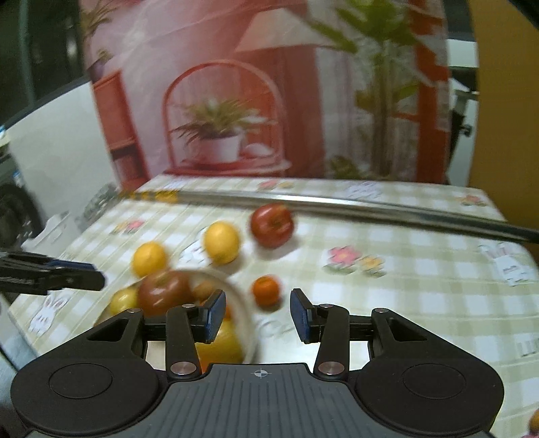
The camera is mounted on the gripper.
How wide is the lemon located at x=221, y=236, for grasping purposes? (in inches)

2.0

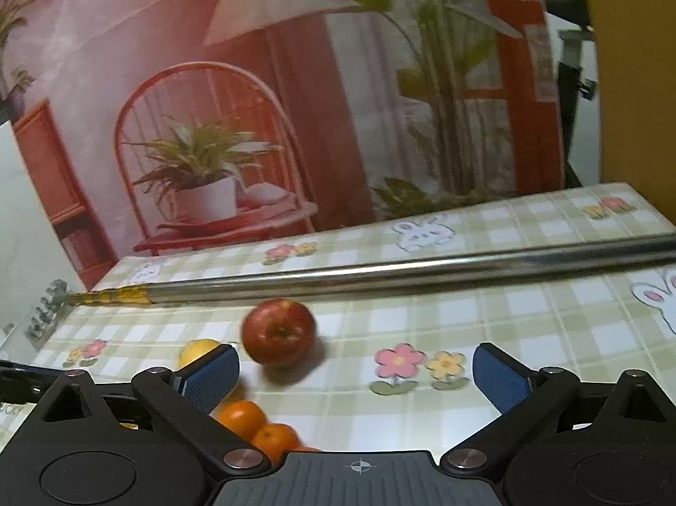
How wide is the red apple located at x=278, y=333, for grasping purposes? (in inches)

2.6

